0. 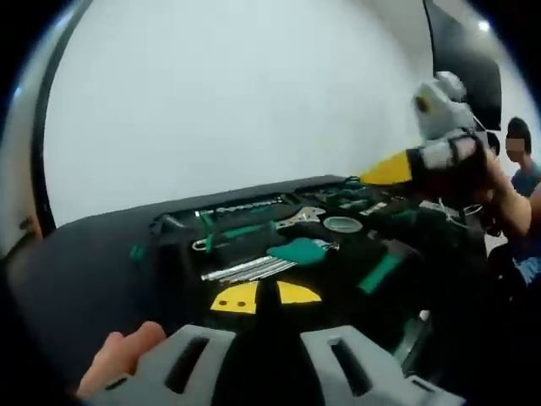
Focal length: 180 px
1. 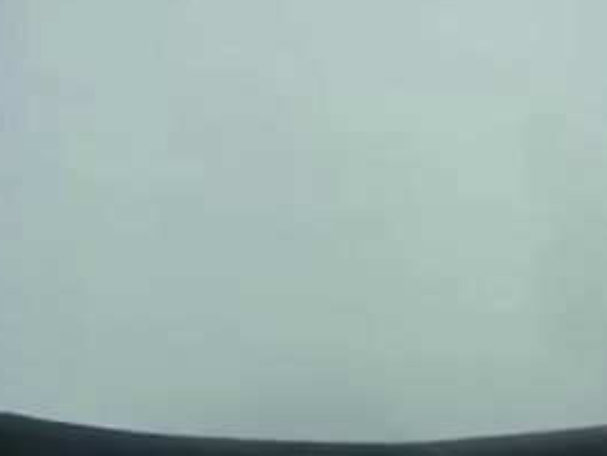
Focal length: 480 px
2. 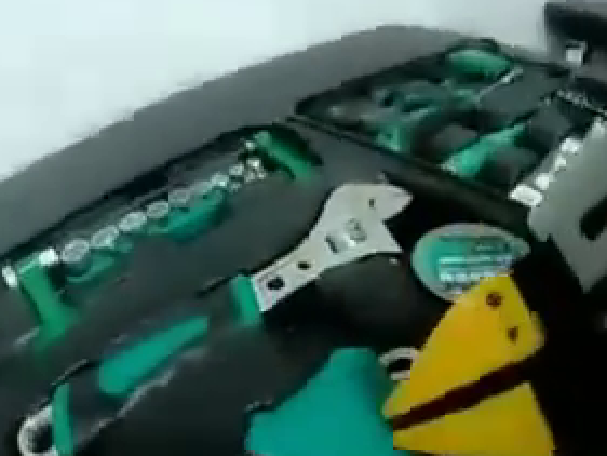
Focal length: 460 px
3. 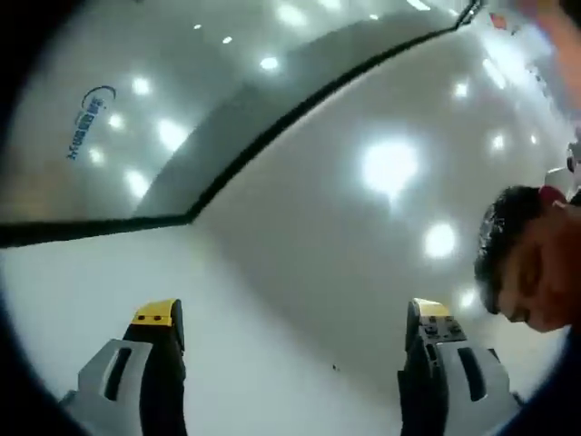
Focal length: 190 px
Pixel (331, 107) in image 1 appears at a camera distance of 22 inches.
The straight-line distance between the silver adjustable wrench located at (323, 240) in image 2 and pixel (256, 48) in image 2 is 18 inches.
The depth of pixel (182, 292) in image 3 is 30 inches.
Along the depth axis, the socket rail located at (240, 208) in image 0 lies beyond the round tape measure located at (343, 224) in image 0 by 3 inches.
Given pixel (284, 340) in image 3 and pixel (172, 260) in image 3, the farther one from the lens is pixel (284, 340) in image 3.
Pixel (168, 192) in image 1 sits 20 inches from the camera.
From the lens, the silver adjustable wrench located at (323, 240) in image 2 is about 8 inches away.
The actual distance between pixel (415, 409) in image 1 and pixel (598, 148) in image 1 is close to 19 inches.
